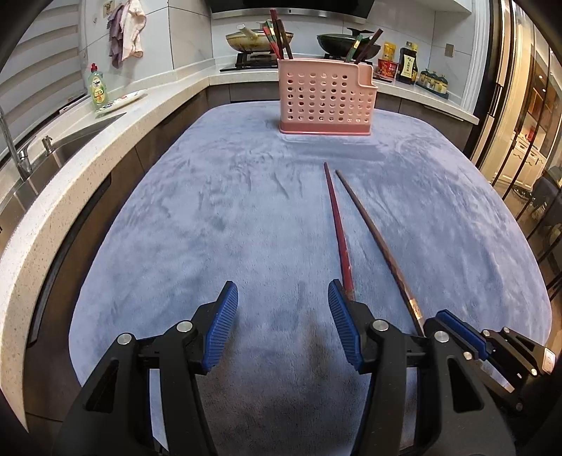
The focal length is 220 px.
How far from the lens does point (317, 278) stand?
185 mm

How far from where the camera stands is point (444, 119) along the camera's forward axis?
0.724 m

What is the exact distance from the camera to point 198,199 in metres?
0.256

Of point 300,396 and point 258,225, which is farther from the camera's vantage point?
point 258,225

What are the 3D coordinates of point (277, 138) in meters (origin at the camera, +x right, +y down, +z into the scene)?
(-0.008, -0.162, 0.366)

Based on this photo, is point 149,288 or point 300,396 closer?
point 300,396

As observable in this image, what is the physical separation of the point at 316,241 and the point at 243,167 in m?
0.163

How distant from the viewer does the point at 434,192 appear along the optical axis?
266 millimetres

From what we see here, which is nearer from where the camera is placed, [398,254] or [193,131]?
[398,254]

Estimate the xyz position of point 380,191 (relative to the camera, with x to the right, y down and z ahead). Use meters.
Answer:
(0.132, -0.049, 0.266)

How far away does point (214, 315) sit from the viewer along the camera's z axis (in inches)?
3.48

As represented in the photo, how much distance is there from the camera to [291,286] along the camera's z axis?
0.181 m

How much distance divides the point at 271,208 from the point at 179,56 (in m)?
0.882

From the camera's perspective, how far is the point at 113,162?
27.0 cm

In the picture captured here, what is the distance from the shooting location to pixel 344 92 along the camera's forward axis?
12.62 inches

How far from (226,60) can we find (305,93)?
1.130 meters

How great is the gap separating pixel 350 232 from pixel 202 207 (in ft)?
0.560

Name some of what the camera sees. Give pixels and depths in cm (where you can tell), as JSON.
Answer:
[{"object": "blue cloth", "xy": [211, 210], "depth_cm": 24.3}, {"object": "pink perforated utensil holder", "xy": [325, 96], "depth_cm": 32.6}, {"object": "red chopstick", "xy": [338, 225], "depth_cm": 22.4}, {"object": "green dish soap bottle", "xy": [97, 88]}, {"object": "brown chopstick", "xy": [381, 243], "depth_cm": 20.4}, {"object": "white countertop", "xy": [105, 140], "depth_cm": 26.5}]
